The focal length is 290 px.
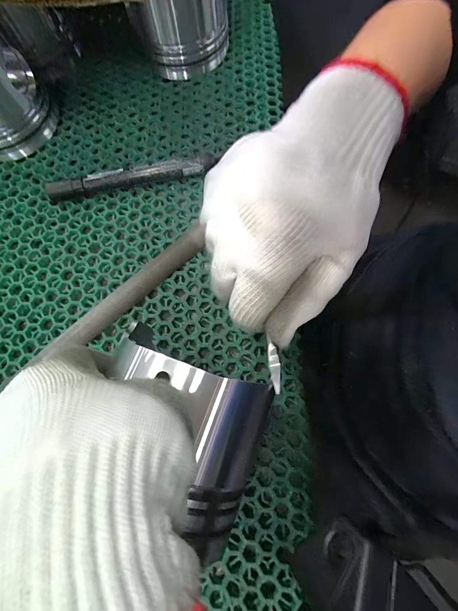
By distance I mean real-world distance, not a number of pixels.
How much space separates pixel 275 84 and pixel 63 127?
212 millimetres

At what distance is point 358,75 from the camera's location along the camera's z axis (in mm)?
138

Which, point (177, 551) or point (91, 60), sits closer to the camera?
point (177, 551)

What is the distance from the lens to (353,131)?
0.132 m

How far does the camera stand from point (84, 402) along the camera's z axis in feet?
0.316

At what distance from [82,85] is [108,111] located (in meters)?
0.046

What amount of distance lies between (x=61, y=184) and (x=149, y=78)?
14.7 cm

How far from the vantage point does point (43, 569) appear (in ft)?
0.203

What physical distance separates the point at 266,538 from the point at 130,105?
1.240ft

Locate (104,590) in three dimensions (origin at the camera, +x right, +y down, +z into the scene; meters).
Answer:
(-0.026, 0.060, 0.061)

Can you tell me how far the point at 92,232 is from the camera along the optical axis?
0.815ft

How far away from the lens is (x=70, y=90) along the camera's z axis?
11.41 inches

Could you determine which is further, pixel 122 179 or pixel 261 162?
pixel 122 179

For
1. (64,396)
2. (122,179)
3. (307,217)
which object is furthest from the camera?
(122,179)

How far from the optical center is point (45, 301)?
233mm

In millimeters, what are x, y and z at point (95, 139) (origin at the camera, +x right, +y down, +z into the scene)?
(-127, -158, 274)

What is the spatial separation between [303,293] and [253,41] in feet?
1.036

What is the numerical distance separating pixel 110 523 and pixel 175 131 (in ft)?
0.987

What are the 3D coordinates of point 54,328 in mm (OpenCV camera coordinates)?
(-137, 18, 227)

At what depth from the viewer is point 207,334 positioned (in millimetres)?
222

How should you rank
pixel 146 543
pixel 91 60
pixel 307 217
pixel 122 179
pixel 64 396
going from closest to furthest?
1. pixel 146 543
2. pixel 64 396
3. pixel 307 217
4. pixel 122 179
5. pixel 91 60

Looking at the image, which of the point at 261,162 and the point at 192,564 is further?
the point at 261,162

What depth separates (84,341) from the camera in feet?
0.715
